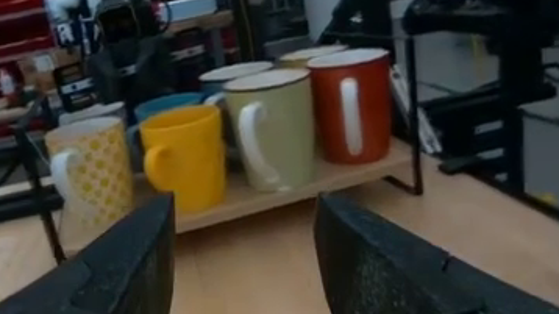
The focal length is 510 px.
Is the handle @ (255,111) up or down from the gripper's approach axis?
For pointing at the handle @ (255,111), the required vertical shift in the gripper's own frame is down.
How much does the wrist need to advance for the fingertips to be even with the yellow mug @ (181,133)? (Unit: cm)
It's 38.8 centimetres.
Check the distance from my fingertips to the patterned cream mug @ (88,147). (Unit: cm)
About 43.5 centimetres from the patterned cream mug @ (88,147).
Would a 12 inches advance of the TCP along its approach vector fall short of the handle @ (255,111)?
yes
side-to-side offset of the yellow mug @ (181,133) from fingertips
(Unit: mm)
My estimate is 38 millimetres to the left.
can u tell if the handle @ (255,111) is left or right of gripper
The handle @ (255,111)? right.
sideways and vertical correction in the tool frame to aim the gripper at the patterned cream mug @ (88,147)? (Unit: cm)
To line the gripper up with the patterned cream mug @ (88,147) in its own frame, it should move 13.6 centimetres to the left and 13.8 centimetres down.
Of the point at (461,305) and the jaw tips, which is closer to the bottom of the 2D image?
The point at (461,305) is closer to the bottom edge than the jaw tips.
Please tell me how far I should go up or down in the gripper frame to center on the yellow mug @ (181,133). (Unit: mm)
The TCP, moving up or down in the end effector's frame to center on the yellow mug @ (181,133), needs to go 122 millimetres down.
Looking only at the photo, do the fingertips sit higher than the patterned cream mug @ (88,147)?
No.
